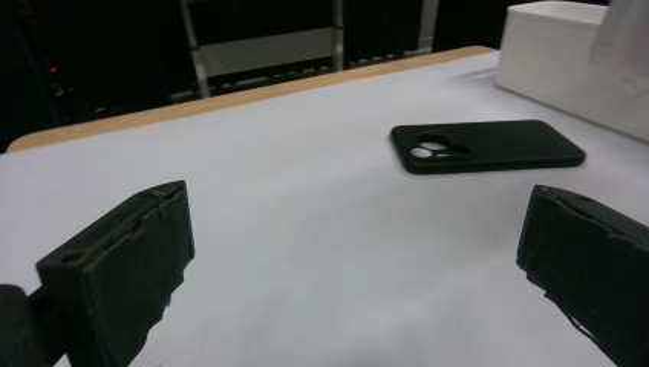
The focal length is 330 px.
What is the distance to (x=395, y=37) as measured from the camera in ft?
8.382

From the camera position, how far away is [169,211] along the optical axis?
0.261 ft

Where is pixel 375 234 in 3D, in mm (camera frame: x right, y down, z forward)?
(36, 35, 232)

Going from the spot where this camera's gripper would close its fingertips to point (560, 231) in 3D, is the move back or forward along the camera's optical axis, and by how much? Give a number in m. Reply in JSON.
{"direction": "back", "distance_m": 0.036}

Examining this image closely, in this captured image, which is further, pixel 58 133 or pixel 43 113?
pixel 43 113

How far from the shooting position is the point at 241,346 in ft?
0.559

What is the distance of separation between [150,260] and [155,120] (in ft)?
1.348

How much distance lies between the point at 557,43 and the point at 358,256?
339 mm

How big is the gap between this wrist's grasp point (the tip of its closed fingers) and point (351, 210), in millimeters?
141

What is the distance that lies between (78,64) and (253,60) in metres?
0.833

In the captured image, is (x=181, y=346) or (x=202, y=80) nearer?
(x=181, y=346)

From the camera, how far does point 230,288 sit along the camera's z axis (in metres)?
0.199

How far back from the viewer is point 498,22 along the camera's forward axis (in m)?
1.171

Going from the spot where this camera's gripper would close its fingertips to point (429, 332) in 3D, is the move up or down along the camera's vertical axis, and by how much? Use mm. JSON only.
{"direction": "down", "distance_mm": 71}

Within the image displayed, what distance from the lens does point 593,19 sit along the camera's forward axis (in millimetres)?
399

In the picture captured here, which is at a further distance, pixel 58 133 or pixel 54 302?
pixel 58 133

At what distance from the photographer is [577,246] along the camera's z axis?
0.241ft

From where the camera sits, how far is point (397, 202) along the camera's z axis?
260mm

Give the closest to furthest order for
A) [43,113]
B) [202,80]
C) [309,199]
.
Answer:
[309,199], [43,113], [202,80]

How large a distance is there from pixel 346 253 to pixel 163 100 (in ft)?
5.405

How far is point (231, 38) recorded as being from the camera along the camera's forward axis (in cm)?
182.0

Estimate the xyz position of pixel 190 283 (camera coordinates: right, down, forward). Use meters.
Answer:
(-0.082, 0.061, 0.203)

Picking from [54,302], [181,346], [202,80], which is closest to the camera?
[54,302]

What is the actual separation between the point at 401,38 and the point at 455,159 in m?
2.600

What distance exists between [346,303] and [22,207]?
271mm

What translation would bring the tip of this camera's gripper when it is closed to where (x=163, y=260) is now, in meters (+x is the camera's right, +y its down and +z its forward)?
(-0.047, 0.010, -0.037)

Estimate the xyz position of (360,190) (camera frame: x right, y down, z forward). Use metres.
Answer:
(0.029, 0.005, 0.273)
